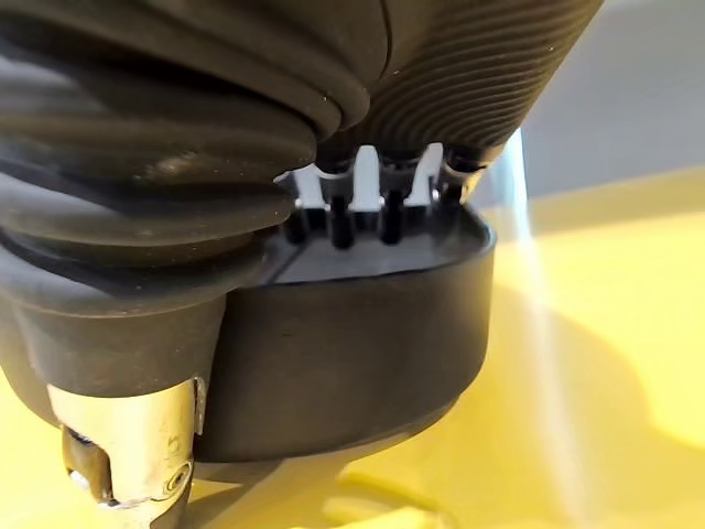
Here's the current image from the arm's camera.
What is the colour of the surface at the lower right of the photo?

Yellow

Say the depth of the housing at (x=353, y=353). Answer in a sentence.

Looking through the camera, the housing at (x=353, y=353) is about 9.4 cm away.

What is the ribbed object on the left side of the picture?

A black flexible bellows sleeve

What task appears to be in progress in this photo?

Unclear; no specific task is evident

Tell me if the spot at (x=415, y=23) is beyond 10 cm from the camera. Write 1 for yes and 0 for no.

0

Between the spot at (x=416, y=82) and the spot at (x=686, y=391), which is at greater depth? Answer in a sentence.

Ranking the spot at (x=416, y=82) and the spot at (x=686, y=391) by depth, the farther comes out as the spot at (x=686, y=391).

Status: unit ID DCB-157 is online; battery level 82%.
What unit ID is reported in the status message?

DCB-157

